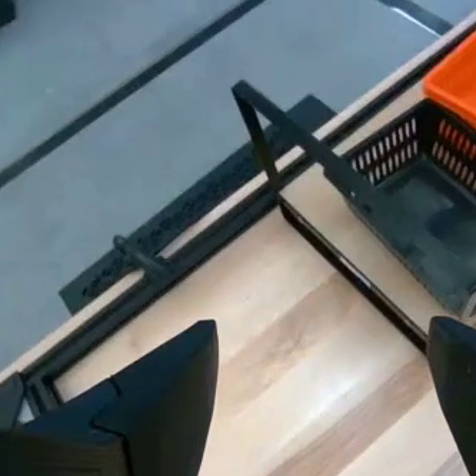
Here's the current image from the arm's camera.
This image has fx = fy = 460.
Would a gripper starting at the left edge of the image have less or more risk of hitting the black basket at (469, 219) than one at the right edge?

less

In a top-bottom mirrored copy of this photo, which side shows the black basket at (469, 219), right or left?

right

